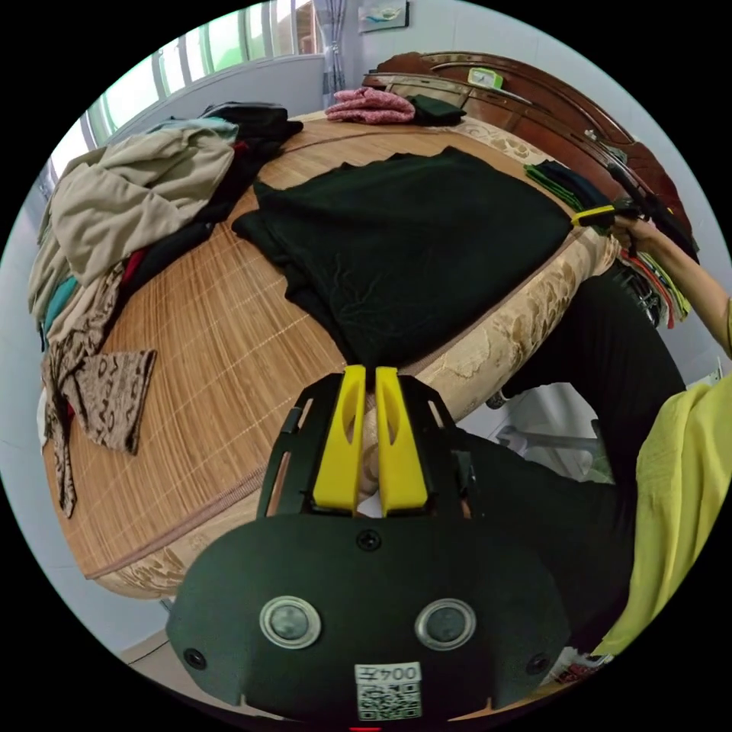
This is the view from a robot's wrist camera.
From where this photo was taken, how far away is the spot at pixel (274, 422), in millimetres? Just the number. 184
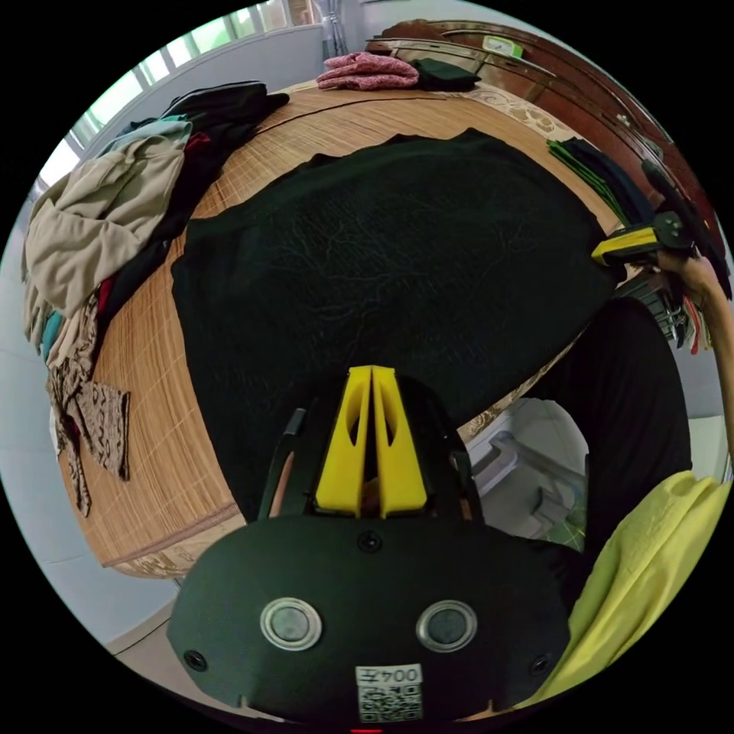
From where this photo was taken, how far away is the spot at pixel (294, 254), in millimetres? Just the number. 181
